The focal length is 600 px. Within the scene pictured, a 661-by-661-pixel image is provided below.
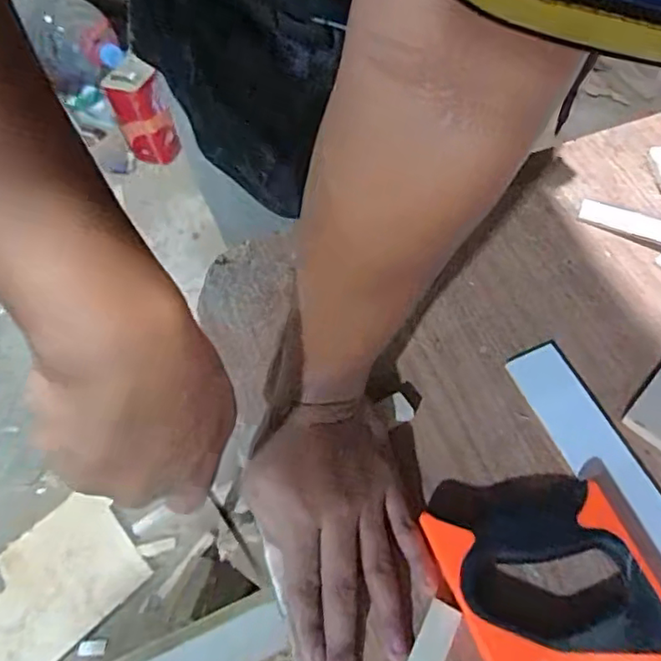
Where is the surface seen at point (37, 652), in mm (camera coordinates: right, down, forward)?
(-458, 510, 1065)

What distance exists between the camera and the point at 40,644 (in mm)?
1070

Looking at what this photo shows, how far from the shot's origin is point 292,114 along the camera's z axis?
0.414m

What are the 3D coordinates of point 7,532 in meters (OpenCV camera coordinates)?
(-0.573, 0.362, 1.201)

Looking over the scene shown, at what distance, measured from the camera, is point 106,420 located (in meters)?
0.252

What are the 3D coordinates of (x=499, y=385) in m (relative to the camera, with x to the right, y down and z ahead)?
(0.128, 0.041, 0.440)

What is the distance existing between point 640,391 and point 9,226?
39.9cm

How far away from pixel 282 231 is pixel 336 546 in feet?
0.920

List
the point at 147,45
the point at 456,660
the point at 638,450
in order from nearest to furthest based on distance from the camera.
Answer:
the point at 456,660
the point at 638,450
the point at 147,45

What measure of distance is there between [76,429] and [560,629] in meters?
0.281

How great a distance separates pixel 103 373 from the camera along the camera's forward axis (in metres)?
0.236

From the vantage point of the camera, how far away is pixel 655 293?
464mm

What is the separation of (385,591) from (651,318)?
0.290m

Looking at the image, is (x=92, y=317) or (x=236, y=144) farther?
(x=236, y=144)

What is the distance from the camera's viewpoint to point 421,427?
0.432m

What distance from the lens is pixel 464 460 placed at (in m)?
0.415

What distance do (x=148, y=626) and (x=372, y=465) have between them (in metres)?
0.852

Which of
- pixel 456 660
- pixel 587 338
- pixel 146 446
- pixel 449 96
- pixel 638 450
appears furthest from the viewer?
pixel 587 338

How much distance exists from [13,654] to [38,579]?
0.112 meters

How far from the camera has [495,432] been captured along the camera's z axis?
42.1 centimetres

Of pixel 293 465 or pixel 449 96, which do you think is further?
pixel 293 465

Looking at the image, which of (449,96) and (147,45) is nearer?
(449,96)

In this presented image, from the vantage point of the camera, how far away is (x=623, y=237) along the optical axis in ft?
1.640
